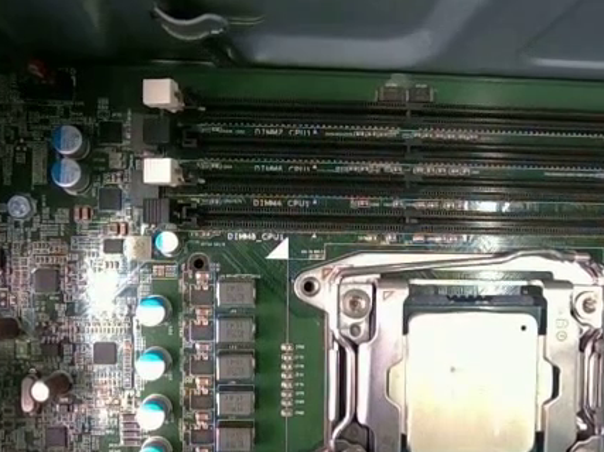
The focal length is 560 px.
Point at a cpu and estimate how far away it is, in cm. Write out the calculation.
Location: (471, 386)
Opposite edges: (405, 384), (536, 384)
Apparent size = 536 - 405 = 131 px
Actual size ≈ 3.9 cm
Distance = focal length × actual size / apparent size = 560 × 3.9 / 131 = 16.7 cm
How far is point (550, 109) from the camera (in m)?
0.168
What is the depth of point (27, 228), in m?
0.161
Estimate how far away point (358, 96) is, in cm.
16.6
